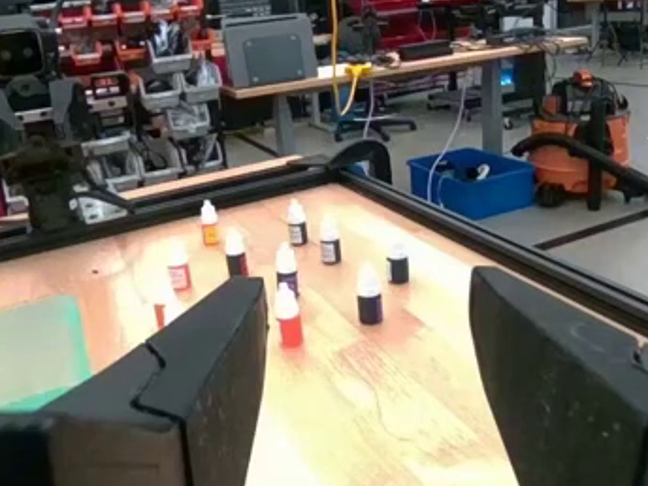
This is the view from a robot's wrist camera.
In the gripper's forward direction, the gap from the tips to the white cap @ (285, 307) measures 29 cm.
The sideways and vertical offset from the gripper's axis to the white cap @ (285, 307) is 3 cm to the left and 19 cm down.
